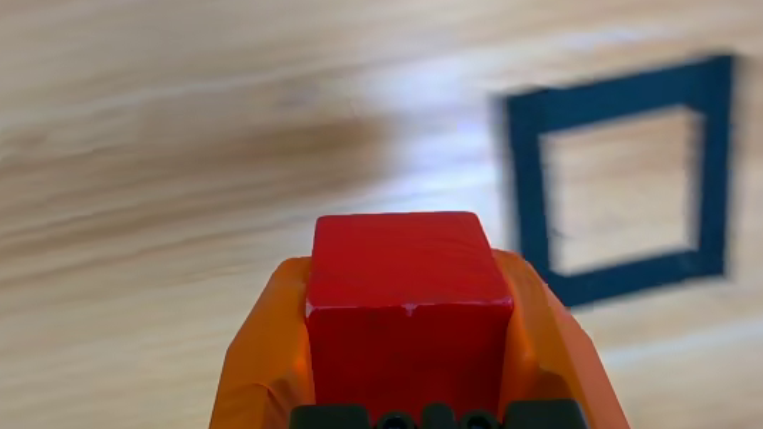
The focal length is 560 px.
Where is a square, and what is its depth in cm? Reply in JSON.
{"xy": [622, 180], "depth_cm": 23.7}
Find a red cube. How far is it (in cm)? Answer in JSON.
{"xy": [403, 309], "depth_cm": 10.7}
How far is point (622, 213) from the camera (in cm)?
24.2
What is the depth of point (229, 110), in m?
0.215
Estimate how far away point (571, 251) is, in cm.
24.6
